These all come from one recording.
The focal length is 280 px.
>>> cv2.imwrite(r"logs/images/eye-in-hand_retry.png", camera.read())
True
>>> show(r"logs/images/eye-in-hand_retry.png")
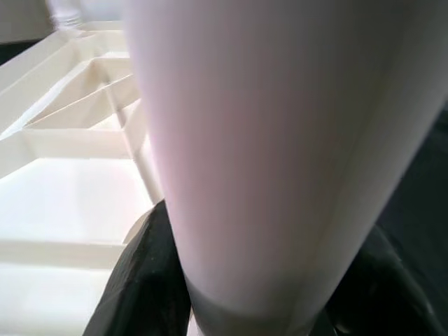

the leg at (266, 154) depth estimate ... 0.046 m
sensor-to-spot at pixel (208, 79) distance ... 0.042 m
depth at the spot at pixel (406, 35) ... 0.037 m
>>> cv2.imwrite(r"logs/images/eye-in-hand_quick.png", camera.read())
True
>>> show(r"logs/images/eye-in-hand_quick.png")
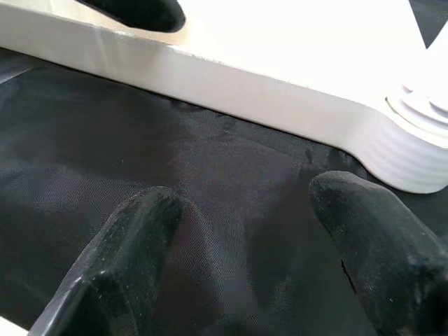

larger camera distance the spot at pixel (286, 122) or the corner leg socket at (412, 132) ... The spot at pixel (286, 122)
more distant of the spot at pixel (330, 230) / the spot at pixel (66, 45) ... The spot at pixel (66, 45)
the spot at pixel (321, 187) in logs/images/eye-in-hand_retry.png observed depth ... 0.049 m
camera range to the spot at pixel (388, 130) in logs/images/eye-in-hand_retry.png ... 0.046 m
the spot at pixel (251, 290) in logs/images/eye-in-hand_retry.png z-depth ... 0.054 m
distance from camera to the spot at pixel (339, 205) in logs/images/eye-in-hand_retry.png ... 0.052 m
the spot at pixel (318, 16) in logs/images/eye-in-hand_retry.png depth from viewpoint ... 0.036 m
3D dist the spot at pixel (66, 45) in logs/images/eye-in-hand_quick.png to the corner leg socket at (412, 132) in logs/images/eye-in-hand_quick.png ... 0.214 m
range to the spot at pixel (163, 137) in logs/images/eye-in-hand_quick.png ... 0.172 m
